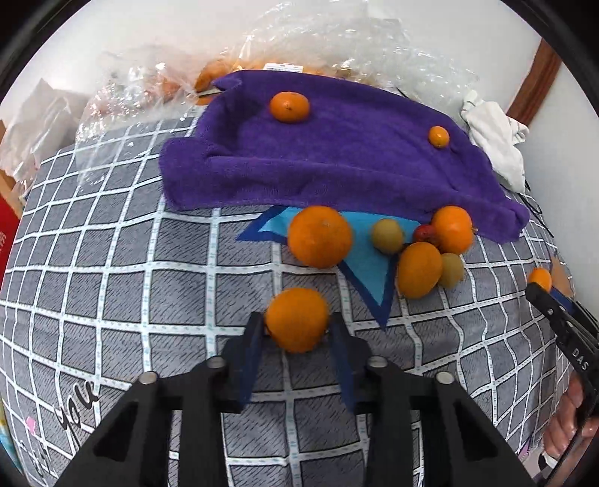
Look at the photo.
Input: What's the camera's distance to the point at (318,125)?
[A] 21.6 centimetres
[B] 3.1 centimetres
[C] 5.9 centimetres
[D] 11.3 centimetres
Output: A
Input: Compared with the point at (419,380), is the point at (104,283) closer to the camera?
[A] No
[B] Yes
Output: A
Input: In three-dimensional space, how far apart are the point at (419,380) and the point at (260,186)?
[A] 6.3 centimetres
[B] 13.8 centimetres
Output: B
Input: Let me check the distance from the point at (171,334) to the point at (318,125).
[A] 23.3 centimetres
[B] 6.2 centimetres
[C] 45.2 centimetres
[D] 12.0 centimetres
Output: A
